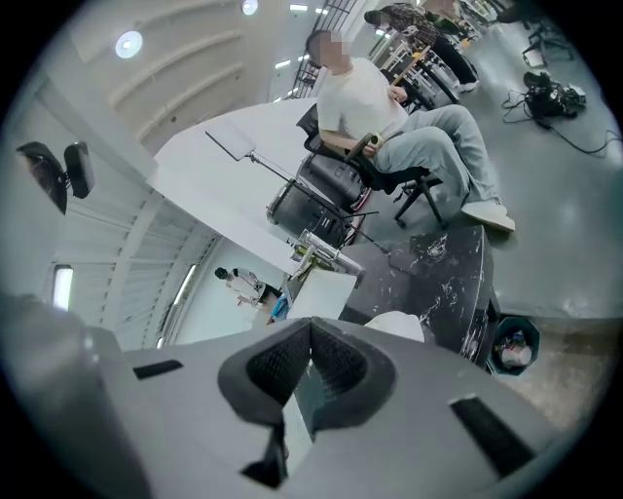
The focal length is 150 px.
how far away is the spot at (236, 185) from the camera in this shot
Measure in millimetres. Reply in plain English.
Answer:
The estimated depth of the spot at (236, 185) from the camera is 2124 millimetres.
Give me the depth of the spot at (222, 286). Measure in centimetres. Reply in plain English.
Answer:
The camera is separated from the spot at (222, 286) by 410.2 centimetres.
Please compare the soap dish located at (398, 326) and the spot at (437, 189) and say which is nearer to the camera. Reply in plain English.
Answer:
For the soap dish located at (398, 326) versus the spot at (437, 189), closer to the camera is the soap dish located at (398, 326).
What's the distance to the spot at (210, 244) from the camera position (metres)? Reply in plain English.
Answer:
The distance from the camera to the spot at (210, 244) is 4.207 metres.
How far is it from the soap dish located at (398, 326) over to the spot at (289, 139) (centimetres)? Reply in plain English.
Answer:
The straight-line distance between the soap dish located at (398, 326) and the spot at (289, 139) is 312.7 centimetres.
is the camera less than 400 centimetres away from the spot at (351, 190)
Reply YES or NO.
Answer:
YES
